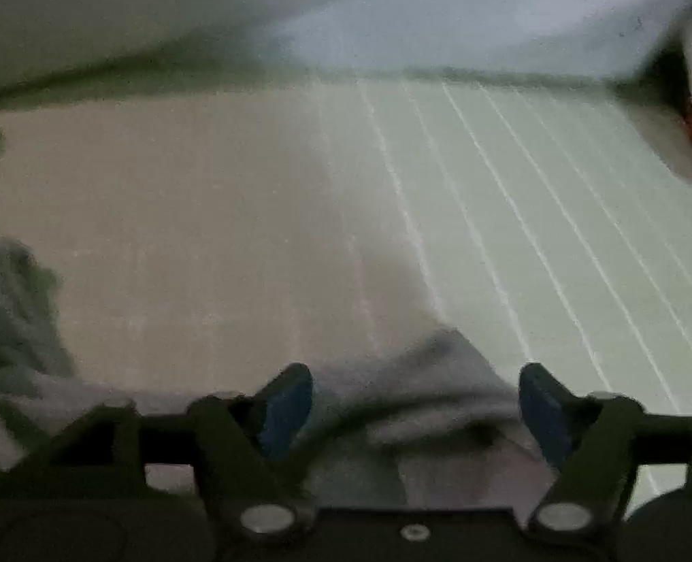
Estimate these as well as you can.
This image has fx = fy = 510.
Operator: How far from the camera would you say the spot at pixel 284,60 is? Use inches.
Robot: Approximately 15.2 in.
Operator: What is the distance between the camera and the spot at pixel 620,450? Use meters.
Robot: That's 0.068 m.
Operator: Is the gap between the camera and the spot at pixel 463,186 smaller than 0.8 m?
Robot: yes
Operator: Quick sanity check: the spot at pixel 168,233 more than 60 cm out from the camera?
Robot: no
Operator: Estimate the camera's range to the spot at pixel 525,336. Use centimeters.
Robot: 25.0 cm.
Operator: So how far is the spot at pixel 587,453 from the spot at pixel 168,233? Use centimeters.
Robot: It's about 24.9 cm.
